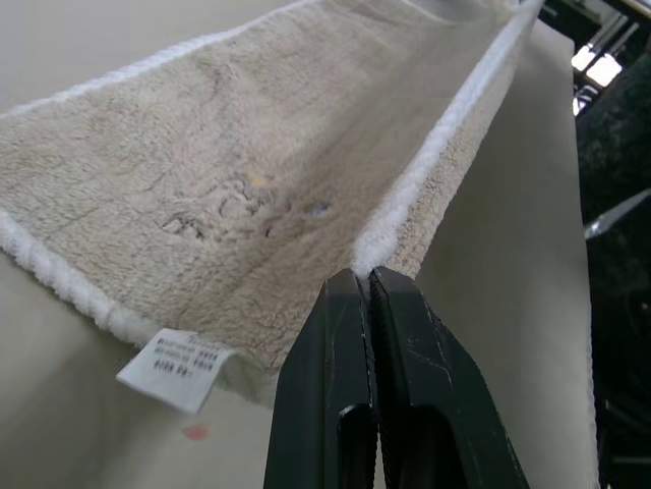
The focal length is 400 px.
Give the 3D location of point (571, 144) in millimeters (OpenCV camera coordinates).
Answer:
(243, -104, 396)

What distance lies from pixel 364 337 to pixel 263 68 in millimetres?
207

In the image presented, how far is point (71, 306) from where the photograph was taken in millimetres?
129

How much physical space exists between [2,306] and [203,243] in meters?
0.064

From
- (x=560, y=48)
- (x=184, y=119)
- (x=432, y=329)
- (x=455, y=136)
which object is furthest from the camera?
(x=560, y=48)

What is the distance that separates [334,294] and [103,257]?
0.310 feet

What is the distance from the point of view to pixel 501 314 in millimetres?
217

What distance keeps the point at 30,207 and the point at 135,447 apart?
87 millimetres

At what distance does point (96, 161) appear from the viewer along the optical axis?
5.89 inches

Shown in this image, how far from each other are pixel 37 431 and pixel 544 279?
0.852ft

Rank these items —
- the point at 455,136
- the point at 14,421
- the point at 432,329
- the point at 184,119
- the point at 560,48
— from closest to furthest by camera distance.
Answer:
the point at 432,329, the point at 14,421, the point at 455,136, the point at 184,119, the point at 560,48

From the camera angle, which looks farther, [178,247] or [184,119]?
[184,119]

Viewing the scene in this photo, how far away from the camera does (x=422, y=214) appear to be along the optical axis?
0.119m

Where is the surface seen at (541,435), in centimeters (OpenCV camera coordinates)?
(9.9, 8.6, 18.4)

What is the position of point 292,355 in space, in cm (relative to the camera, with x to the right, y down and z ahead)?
(-0.6, 1.8, 6.7)

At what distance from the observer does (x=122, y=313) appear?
0.415ft

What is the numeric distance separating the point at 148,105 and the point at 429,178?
0.423 ft

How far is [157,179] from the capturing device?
155mm

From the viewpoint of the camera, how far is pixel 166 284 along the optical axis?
132 millimetres

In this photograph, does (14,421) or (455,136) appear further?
(455,136)

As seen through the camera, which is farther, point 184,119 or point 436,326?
point 184,119

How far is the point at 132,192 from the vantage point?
148mm

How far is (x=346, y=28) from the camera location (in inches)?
12.13
